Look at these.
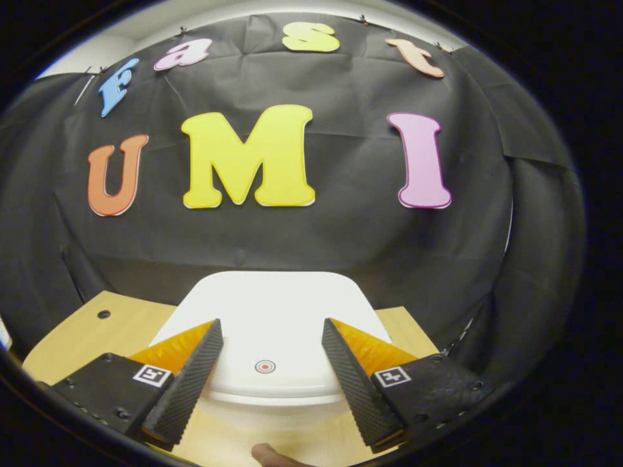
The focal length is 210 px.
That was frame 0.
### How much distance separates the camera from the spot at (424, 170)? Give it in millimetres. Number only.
460

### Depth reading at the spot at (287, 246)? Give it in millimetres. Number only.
528

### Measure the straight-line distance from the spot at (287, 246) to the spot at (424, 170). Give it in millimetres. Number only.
428

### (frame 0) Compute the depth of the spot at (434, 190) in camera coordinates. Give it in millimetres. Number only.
466

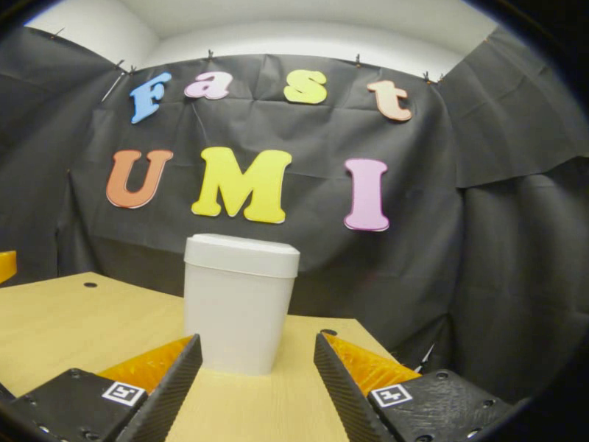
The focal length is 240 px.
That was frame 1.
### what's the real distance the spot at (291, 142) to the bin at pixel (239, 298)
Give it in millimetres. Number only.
717

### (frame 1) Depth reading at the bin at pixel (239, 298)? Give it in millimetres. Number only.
367

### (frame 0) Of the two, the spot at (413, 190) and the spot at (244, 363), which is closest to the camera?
spot at (244, 363)

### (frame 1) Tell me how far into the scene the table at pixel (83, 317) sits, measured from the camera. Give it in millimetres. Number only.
382

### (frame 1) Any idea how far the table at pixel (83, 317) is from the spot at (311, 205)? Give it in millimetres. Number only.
842

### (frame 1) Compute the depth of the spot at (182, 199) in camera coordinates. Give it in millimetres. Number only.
827

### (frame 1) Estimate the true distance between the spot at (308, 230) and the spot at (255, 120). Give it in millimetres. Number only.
556

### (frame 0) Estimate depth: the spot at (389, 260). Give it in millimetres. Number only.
545

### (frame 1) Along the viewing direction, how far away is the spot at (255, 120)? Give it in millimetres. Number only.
889

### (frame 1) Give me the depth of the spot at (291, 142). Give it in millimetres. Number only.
877

